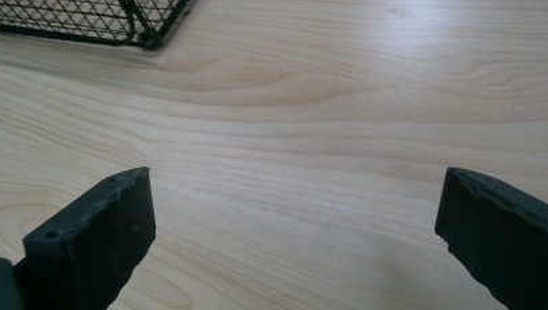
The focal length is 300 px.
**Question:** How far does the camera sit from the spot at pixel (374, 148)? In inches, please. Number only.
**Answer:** 5.6

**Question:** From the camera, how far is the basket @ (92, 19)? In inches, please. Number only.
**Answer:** 8.9

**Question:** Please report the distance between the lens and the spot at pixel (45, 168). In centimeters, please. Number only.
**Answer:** 16.5

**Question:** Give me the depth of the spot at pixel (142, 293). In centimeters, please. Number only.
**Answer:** 12.5

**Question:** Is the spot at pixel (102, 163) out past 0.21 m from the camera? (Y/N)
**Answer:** N

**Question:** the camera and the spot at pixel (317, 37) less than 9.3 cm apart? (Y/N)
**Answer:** N

